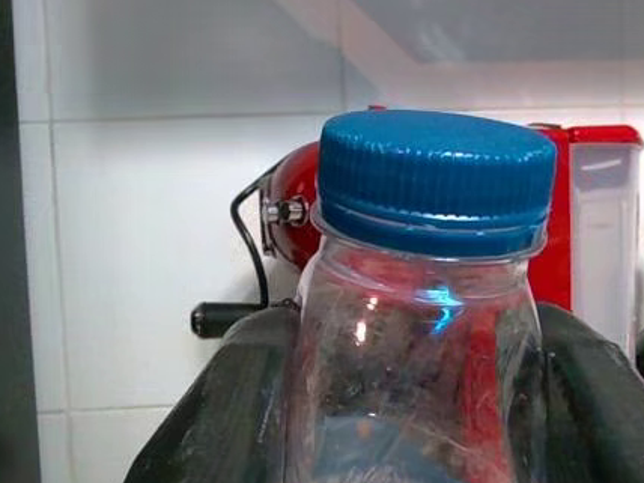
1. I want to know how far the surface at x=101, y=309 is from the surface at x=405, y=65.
370 millimetres
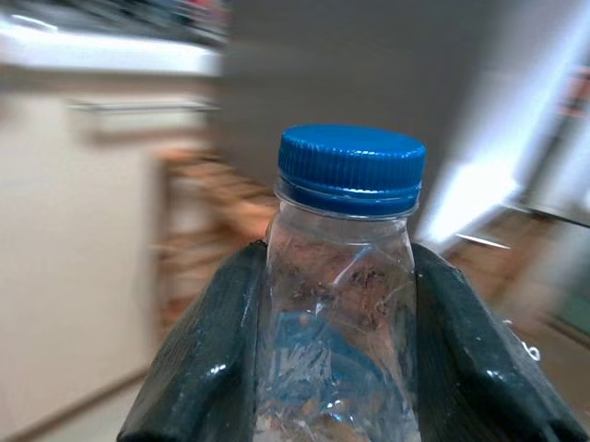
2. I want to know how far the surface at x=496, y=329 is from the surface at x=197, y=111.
629 millimetres
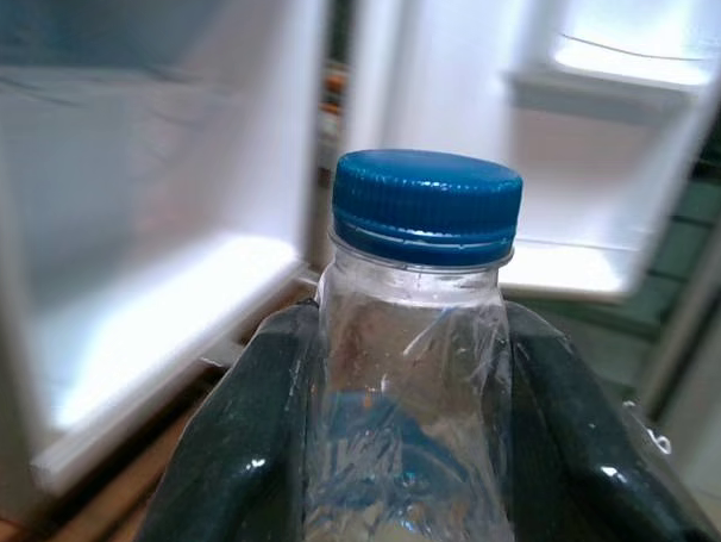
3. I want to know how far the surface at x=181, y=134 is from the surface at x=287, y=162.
124 millimetres
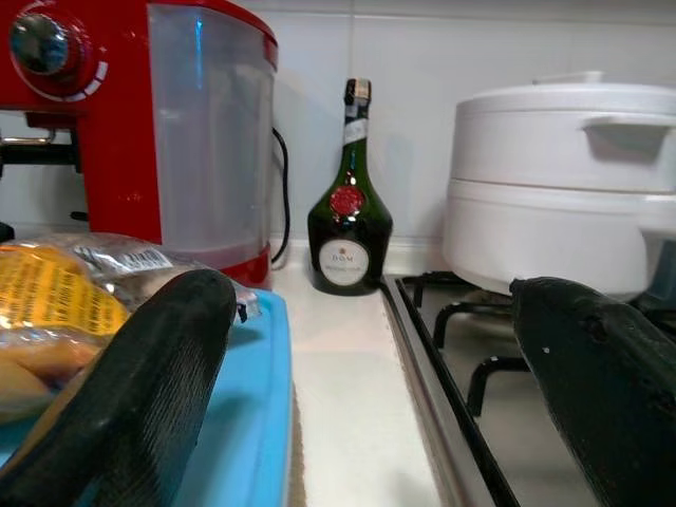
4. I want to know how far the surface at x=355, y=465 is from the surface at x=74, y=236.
173 millimetres
